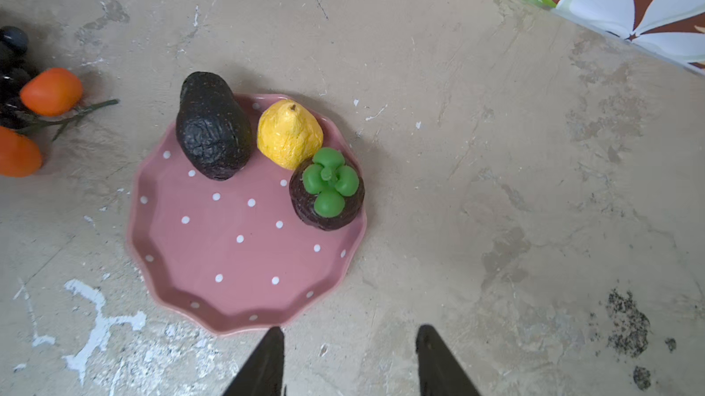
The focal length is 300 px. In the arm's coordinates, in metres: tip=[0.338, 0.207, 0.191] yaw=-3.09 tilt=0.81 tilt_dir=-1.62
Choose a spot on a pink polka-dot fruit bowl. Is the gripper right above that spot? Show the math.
Pink polka-dot fruit bowl: at (233, 262)
Where the gripper would land: (324, 308)
Gap right in the picture ≈ -0.079 m
Gap up in the picture ≈ 0.035 m
Picture right, in the arm's axes = (cos(yaw), sin(yaw)) = (cos(-3.09), sin(-3.09)) = (-0.999, -0.052)
Picture up, in the arm's axes = (-sin(yaw), cos(yaw)) = (0.052, -0.999)
Move = gap right * picture right + gap up * picture up = -0.079 * (-0.999, -0.052) + 0.035 * (0.052, -0.999) = (0.081, -0.031) m
Target = tip + move = (0.338, 0.207) + (0.081, -0.031) = (0.419, 0.176) m
Length of the move = sqrt(0.081^2 + (-0.031)^2) = 0.087 m
Lined up (within 0.02 m)? 0.087 >= 0.02, so no
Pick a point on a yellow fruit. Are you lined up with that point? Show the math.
Yellow fruit: at (289, 127)
Where the gripper would land: (324, 308)
Gap right in the picture ≈ -0.033 m
Gap up in the picture ≈ 0.128 m
Picture right, in the arm's axes = (cos(yaw), sin(yaw)) = (cos(-3.09), sin(-3.09)) = (-0.999, -0.052)
Picture up, in the arm's axes = (-sin(yaw), cos(yaw)) = (0.052, -0.999)
Move = gap right * picture right + gap up * picture up = -0.033 * (-0.999, -0.052) + 0.128 * (0.052, -0.999) = (0.040, -0.126) m
Target = tip + move = (0.338, 0.207) + (0.040, -0.126) = (0.378, 0.081) m
Length of the move = sqrt(0.040^2 + (-0.126)^2) = 0.132 m
Lined up (within 0.02 m)? 0.132 >= 0.02, so no
